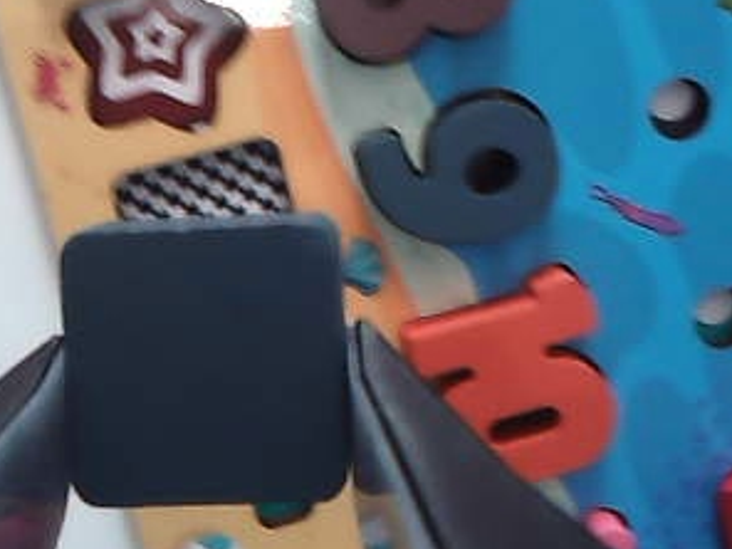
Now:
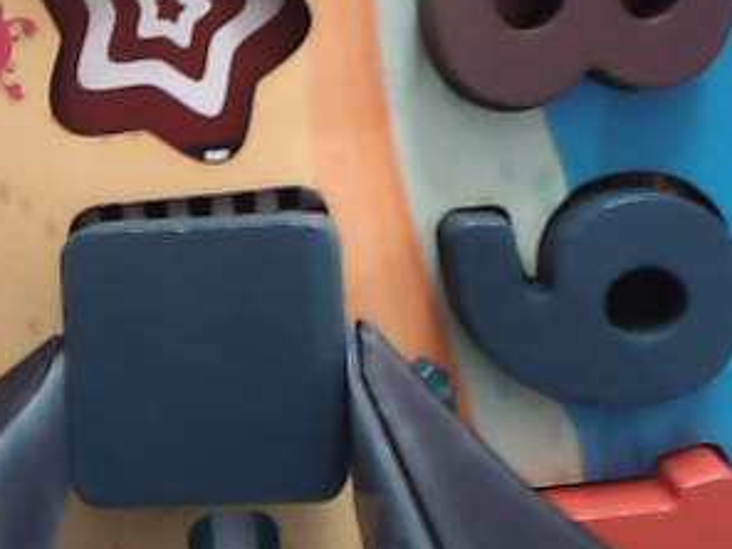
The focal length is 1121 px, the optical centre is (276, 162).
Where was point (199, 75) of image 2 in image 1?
[181, 78]
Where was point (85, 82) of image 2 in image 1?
[108, 94]
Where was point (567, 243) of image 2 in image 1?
[438, 144]
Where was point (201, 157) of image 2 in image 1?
[191, 130]
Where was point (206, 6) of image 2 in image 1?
[178, 32]
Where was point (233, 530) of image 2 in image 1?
hidden
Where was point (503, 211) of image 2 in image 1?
[394, 131]
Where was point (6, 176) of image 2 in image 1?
[69, 163]
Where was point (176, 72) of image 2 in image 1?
[166, 78]
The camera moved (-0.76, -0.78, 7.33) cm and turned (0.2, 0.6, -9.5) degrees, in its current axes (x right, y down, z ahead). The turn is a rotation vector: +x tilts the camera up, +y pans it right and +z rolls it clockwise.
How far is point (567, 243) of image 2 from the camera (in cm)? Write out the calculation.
Match in image 1: (438, 144)
Lens distortion: small
Corrected for the turn = (438, 144) rotated by (-0.2, -0.6, 9.5) degrees = (427, 174)
Shift in x = 427 − 567 = -140 px
Pixels from centre = 427 − 276 = 151 px
Depth = (focal length × move right − pixels from centre × move ahead) / shift = (1121 × (-0.76) − 151 × 7.33) / (-140) = (-851.96 − 1106.83) / (-140) = -1958.79 / (-140) = 14.0 cm
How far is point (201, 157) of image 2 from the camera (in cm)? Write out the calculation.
Match in image 1: (191, 130)
Lens distortion: small
Corrected for the turn = (191, 130) rotated by (-0.2, -0.6, 9.5) degrees = (185, 119)
Shift in y = 119 − 157 = -38 px
Pixels from centre = 119 − 162 = -43 px
Depth = (focal length × move down − pixels from centre × move ahead) / shift = (1121 × (-0.78) − (-43) × 7.33) / (-38) = (-874.38 − (-315.19)) / (-38) = -559.19 / (-38) = 14.7 cm
